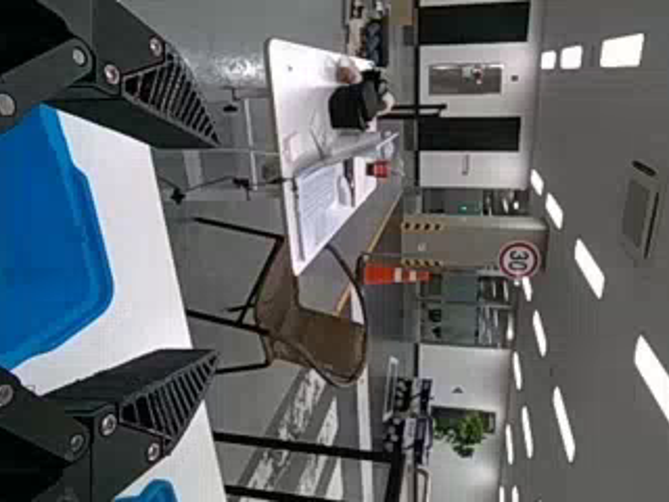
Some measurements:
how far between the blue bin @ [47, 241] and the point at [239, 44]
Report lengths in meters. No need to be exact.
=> approx. 2.3 m
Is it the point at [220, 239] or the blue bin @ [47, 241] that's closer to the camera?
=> the blue bin @ [47, 241]
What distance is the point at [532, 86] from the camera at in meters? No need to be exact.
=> approx. 8.8 m
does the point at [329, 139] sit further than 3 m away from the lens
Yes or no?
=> no
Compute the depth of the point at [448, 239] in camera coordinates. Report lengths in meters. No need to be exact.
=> approx. 8.4 m
